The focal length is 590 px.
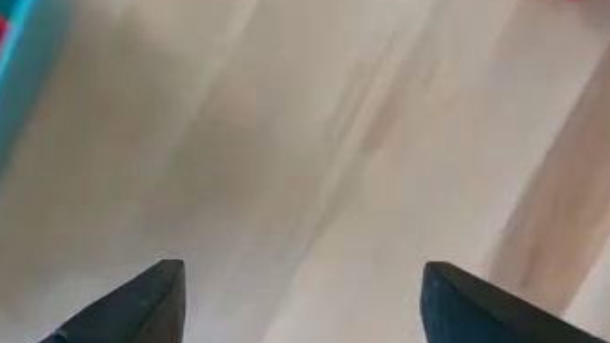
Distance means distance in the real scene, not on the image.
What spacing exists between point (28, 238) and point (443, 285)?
0.184 meters

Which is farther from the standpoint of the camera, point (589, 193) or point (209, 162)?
point (589, 193)

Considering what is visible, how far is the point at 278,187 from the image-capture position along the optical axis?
0.238 m

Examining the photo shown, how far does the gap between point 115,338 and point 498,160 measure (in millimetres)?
209

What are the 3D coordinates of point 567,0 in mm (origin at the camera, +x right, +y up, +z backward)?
(107, 70, -252)

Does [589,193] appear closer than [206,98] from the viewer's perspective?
No

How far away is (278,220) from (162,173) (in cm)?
5.0

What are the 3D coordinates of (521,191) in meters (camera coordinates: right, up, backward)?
(0.090, -0.009, -0.252)

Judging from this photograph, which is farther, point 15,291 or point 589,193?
point 589,193

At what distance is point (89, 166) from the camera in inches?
8.94

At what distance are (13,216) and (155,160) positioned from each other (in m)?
0.060

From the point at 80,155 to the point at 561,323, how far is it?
0.629 ft

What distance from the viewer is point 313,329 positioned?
242 mm

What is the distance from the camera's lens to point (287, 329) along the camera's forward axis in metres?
0.240

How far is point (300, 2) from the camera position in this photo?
0.237 meters

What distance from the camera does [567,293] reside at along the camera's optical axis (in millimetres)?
257

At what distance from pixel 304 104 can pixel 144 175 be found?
0.229 ft

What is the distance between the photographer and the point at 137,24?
228mm

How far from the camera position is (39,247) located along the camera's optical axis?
0.225 m

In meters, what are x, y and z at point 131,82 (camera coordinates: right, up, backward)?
(-0.069, 0.035, -0.228)

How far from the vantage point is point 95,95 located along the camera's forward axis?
227mm
